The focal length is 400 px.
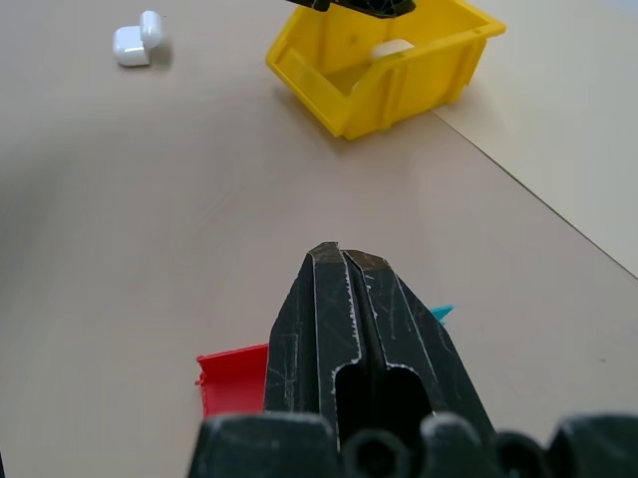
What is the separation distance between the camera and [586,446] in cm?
4.2

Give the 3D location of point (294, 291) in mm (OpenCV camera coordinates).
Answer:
(-4, 10, 72)

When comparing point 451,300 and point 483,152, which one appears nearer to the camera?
point 451,300

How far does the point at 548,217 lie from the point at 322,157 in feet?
0.637

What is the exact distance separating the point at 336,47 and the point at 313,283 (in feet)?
1.268

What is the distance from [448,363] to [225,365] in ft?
0.581

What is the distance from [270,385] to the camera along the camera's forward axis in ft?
0.189

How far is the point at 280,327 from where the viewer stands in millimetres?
65

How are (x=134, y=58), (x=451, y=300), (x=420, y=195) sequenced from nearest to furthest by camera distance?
(x=451, y=300) → (x=420, y=195) → (x=134, y=58)

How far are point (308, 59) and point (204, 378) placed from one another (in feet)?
1.038

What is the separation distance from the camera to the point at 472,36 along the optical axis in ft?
1.119

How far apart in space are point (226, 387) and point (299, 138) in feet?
0.728

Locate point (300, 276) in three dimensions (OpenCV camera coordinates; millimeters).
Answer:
(-3, 7, 76)

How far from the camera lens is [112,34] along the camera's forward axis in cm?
45.2

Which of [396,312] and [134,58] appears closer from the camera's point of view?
[396,312]

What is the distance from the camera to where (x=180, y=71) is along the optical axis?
41.1cm

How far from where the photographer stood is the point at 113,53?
1.404ft

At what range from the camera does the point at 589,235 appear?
12.24 inches

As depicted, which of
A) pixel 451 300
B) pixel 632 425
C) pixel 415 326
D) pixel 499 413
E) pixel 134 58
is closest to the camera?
pixel 632 425

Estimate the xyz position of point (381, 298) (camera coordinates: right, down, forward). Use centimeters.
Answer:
(1.2, 1.0, 6.8)

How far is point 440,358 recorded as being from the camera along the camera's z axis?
6.1 centimetres

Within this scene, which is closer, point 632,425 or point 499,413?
point 632,425

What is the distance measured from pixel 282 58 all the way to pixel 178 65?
0.127 meters
